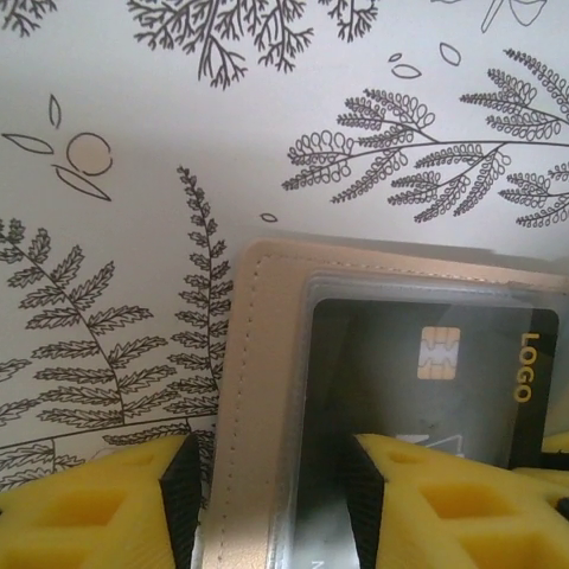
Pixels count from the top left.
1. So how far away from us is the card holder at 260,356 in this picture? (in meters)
Approximately 0.091 m
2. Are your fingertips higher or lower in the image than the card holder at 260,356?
Lower
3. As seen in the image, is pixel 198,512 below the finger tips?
Yes
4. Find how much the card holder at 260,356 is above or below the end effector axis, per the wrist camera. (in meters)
Up by 0.020 m
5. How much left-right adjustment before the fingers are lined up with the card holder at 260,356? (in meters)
Left by 0.004 m
